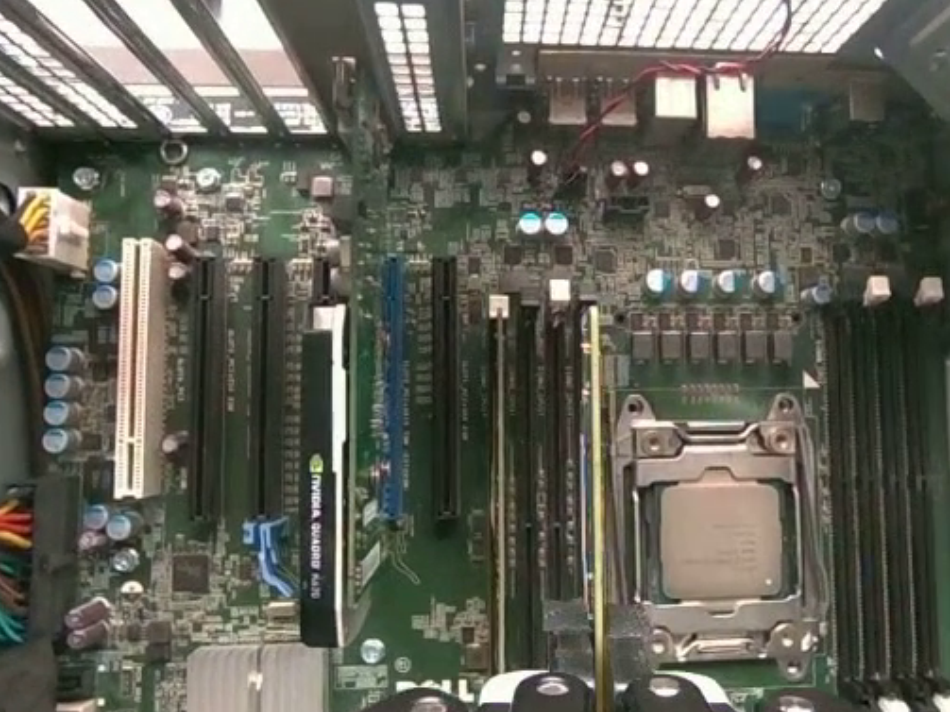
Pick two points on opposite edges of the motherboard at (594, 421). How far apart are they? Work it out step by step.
Physical span ≈ 31.4 cm
Endpoints: (51, 458), (936, 398)
Span in pixels = √((936 - 51)² + (458 - 398)²) = 887 px
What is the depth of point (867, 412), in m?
0.275
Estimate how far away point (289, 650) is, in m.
0.245
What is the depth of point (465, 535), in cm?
26.2
